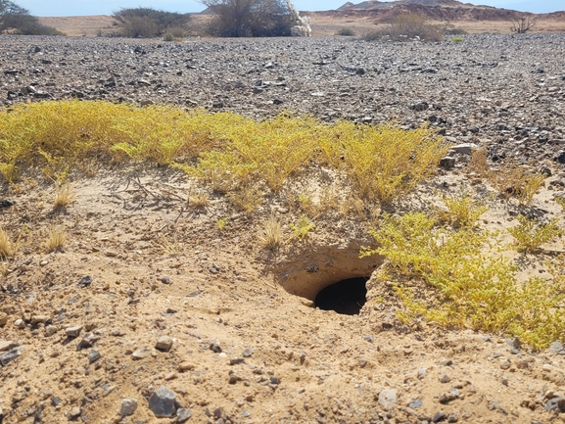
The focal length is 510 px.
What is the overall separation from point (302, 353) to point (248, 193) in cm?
187

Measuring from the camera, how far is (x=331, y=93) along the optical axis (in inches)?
314

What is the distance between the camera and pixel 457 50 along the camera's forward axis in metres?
13.4

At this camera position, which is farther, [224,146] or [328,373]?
[224,146]

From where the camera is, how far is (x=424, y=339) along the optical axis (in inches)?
106

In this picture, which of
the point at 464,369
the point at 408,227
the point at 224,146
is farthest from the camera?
the point at 224,146

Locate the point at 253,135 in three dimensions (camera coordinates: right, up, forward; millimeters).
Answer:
(-275, 723, 4861)

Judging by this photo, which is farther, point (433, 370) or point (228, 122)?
point (228, 122)

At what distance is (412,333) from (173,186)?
100 inches

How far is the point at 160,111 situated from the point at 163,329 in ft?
11.8

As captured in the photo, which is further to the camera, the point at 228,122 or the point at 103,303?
the point at 228,122

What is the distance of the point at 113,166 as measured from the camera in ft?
15.9

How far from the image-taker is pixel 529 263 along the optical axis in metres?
3.42

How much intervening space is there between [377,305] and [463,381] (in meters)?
1.03

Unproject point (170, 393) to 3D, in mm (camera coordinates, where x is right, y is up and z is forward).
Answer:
(-468, -763, 2184)

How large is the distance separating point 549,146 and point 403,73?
16.3 ft

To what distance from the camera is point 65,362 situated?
2.47 m

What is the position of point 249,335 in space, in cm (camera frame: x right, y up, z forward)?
(-18, -66, 274)

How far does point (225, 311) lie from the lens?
3062 millimetres

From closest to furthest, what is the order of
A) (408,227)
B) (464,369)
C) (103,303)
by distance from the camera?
(464,369) → (103,303) → (408,227)

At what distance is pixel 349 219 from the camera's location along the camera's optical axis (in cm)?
405

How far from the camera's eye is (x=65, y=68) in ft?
33.2

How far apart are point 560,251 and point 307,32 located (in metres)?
22.9
